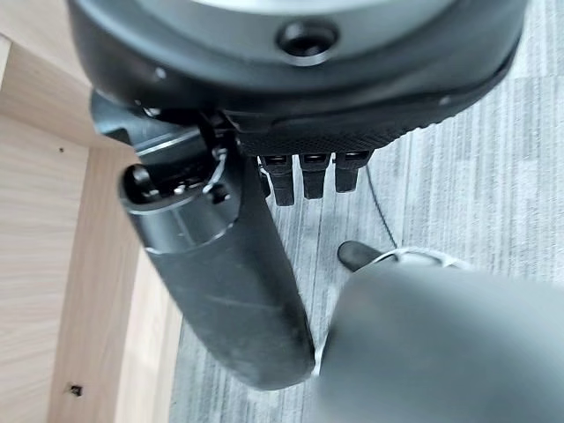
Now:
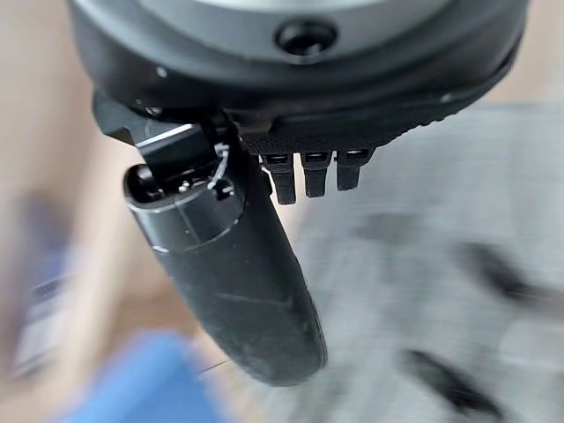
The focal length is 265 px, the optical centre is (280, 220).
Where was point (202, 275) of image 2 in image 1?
on the gripper
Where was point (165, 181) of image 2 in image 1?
on the gripper
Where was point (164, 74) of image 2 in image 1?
on the gripper
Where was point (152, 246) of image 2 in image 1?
on the gripper
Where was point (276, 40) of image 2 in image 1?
on the gripper
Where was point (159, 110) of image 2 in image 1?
on the gripper
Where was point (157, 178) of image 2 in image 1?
on the gripper
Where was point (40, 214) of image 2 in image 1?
out of view
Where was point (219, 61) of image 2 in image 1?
on the gripper
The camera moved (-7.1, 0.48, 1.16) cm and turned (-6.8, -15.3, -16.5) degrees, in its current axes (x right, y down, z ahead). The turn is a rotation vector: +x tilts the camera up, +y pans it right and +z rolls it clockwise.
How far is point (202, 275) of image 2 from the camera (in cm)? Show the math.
Same point in image 1: it moves with the camera, so can't triangulate
Estimated depth ≈ 6.7 cm
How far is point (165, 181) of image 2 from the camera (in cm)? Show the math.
Same point in image 1: it moves with the camera, so can't triangulate
Estimated depth ≈ 6.1 cm
